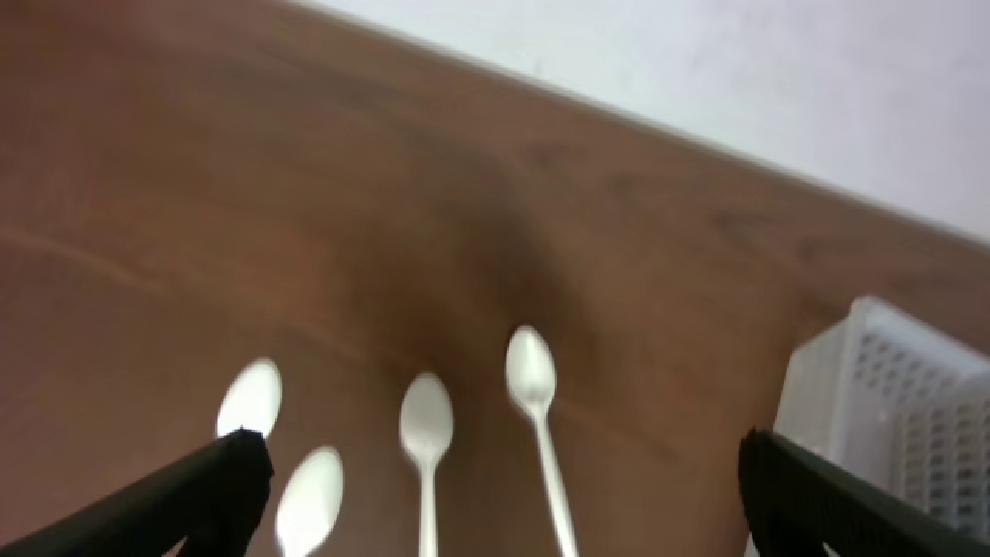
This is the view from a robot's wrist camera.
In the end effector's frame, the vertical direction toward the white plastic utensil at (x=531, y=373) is down.
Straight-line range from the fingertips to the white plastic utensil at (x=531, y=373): 0.29 m.
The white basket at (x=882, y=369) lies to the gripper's right.
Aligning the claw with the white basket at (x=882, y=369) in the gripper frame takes 0.31 m right and 0.17 m down.
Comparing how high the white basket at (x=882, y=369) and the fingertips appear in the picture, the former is higher.
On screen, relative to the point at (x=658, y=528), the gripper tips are higher.
